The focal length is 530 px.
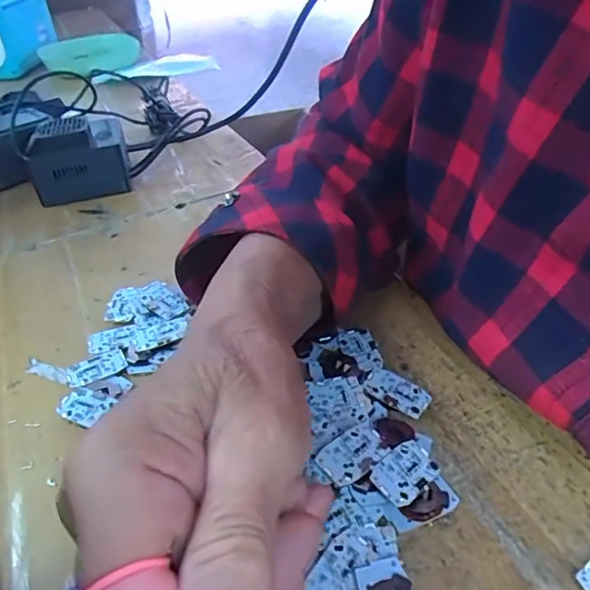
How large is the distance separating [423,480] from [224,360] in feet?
0.34

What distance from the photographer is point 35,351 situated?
0.974ft

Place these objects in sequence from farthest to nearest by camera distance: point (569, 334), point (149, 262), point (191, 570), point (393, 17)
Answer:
point (149, 262) > point (393, 17) > point (569, 334) > point (191, 570)

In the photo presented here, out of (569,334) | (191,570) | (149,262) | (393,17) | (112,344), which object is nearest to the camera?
(191,570)

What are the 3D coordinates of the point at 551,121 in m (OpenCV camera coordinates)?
(0.093, -0.063, 0.194)

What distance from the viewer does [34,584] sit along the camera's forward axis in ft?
0.65

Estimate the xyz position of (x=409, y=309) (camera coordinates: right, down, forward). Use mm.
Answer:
(67, 8, 313)

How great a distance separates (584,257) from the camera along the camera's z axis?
0.665 ft

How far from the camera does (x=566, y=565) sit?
0.644 feet

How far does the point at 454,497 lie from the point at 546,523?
3.4cm

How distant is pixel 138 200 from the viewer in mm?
432

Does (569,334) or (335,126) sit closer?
(569,334)

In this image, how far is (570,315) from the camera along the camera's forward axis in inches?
8.38

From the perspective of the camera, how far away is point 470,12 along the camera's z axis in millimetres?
218

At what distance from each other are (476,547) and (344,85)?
24.9cm

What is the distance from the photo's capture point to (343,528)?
206 millimetres

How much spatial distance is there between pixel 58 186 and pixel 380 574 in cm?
37.4

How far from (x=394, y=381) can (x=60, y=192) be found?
1.050 ft

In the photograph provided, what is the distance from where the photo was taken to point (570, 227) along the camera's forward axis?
20.5 centimetres

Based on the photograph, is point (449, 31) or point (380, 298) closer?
point (449, 31)

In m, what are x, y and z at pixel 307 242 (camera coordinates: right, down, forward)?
(0.006, -0.025, 0.250)

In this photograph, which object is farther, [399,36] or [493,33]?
[399,36]

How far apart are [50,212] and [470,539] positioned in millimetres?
380
